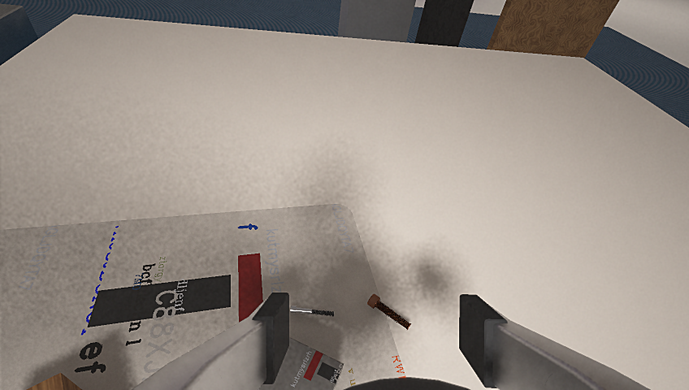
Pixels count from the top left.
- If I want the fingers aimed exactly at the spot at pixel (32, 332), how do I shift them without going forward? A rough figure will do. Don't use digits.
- eight inches left, then one inch down
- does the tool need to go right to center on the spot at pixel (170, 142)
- no
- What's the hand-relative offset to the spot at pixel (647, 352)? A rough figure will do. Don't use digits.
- eight inches right, then two inches down, then four inches forward
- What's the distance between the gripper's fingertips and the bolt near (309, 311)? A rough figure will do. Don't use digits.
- three inches
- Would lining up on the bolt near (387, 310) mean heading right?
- yes
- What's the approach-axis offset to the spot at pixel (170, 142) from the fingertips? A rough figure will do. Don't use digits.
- eight inches
